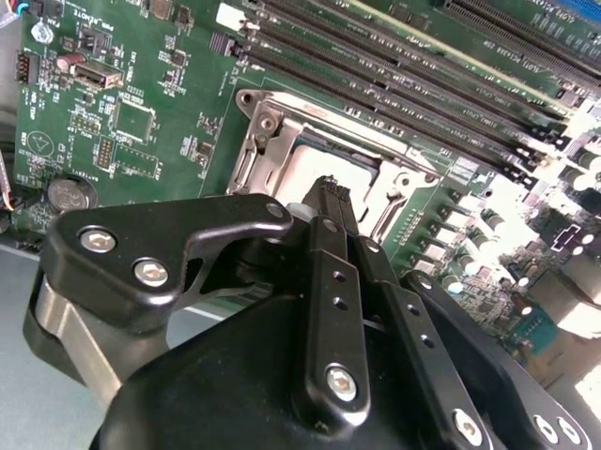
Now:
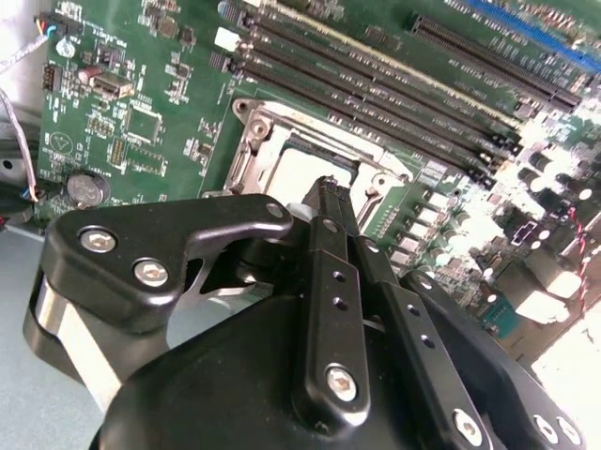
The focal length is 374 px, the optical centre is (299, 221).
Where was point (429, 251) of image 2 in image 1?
[456, 259]
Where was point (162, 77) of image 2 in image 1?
[155, 65]
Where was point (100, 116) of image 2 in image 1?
[85, 112]
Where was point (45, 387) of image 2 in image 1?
[15, 433]
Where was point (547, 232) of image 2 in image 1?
[590, 237]
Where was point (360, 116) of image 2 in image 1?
[381, 108]
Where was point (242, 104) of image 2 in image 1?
[247, 95]
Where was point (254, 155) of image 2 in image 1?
[260, 153]
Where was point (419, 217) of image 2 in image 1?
[446, 222]
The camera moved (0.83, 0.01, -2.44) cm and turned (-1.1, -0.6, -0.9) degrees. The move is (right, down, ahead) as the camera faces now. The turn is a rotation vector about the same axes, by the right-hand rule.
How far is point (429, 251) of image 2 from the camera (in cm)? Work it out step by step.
Match in image 1: (456, 259)
Lens distortion: small
Without the rotation = (456, 259) rotated by (1.1, 0.6, 0.9) degrees = (460, 254)
Parallax in x = 460 - 429 = 31 px
Pixels from centre = 460 - 299 = 161 px
Depth = (focal length * move right - pixels from centre * move ahead) / parallax = (374 * 0.83 - 161 * (-2.44)) / 31 = (310.42 - (-392.84)) / 31 = 703.26 / 31 = 22.7 cm
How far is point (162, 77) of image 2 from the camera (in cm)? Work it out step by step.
Match in image 1: (155, 65)
Lens distortion: small
Without the rotation = (155, 65) rotated by (1.1, 0.6, 0.9) degrees = (161, 55)
Parallax in y = 55 - 77 = -22 px
Pixels from centre = 55 - 221 = -166 px
Depth = (focal length * move down - pixels from centre * move ahead) / parallax = (374 * 0.01 - (-166) * (-2.44)) / (-22) = (3.74 - 405.04) / (-22) = -401.3 / (-22) = 18.2 cm
